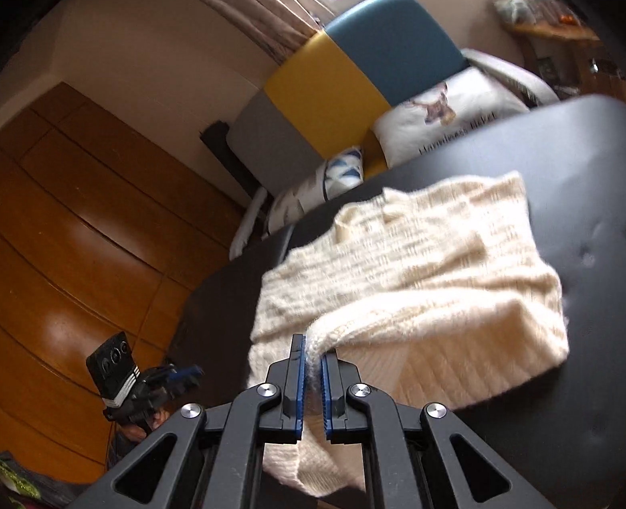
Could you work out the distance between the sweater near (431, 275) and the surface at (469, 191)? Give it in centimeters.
about 12.9 cm

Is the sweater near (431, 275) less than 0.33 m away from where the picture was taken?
yes

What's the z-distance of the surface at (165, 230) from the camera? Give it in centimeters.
about 128.0 cm

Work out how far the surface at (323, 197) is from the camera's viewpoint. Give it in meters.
about 0.828 m

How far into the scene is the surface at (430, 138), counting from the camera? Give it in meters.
about 0.584 m

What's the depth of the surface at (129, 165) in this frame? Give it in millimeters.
about 1174 mm

